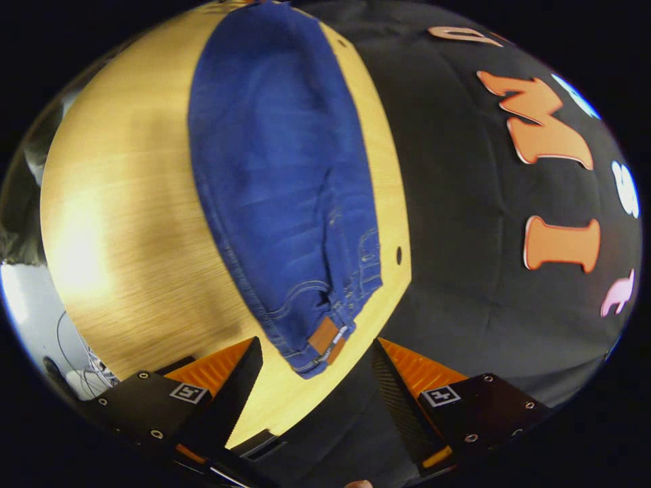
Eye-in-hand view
Prompt: Could you estimate how far the spot at (408, 146) is from the camera?
Response: 55.5 cm

Prompt: Can you tell how far the jeans at pixel (280, 176) is from the camera?
Response: 18.9 cm

Prompt: Which is at a greater distance from the camera, the spot at (165, 285) or the spot at (282, 360)?
Response: The spot at (282, 360)

Prompt: in the picture how much farther away the spot at (380, 176) is than the spot at (229, 327)
Response: 28.9 cm

